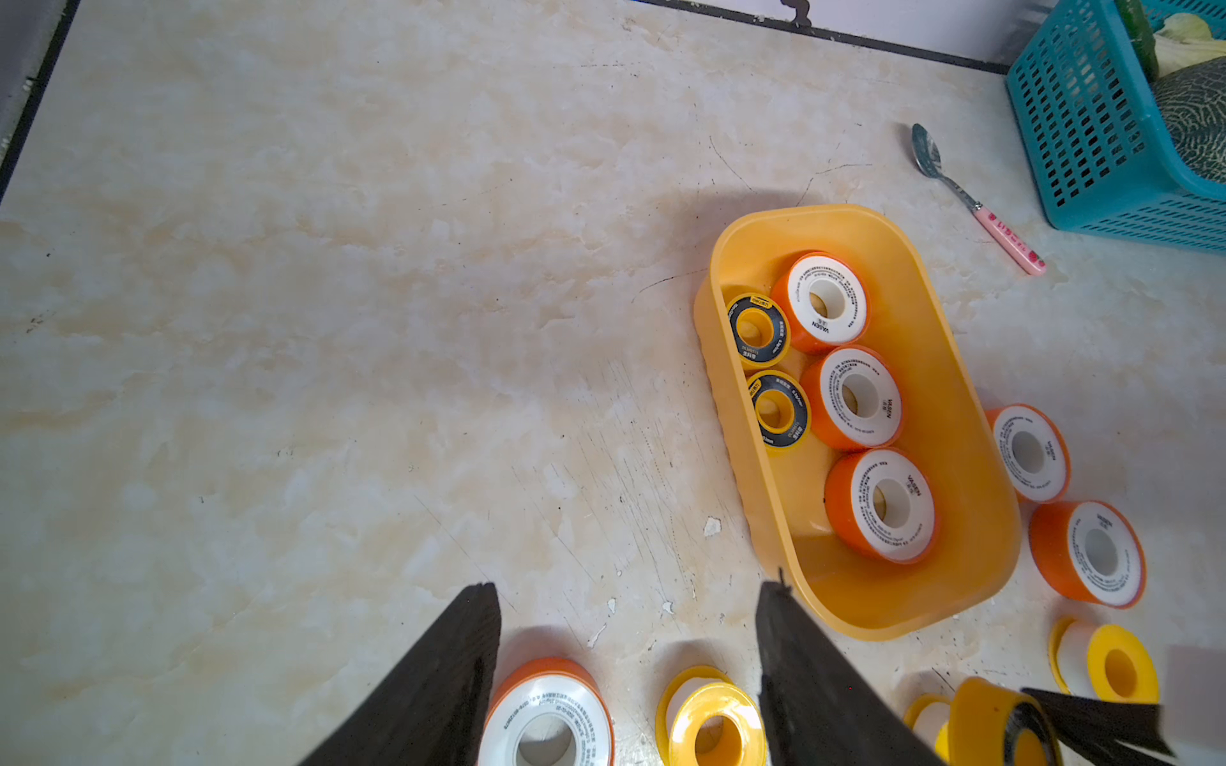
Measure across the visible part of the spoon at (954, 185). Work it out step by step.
Actual size ≈ 16.4 cm
Edge pixels: (911, 137), (1034, 274)
Size in pixels = √((1034 − 911)² + (274 − 137)²) = 184 px
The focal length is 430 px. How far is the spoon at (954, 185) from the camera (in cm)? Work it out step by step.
Distance = focal length × actual size / size in pixels = 430 × 16.4 / 184 = 38.3 cm
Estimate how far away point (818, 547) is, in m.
0.29
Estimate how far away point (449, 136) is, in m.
0.33
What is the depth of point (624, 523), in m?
0.28
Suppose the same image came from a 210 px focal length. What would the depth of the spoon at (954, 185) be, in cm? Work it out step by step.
Distance = focal length × actual size / size in pixels = 210 × 16.4 / 184 = 18.7 cm
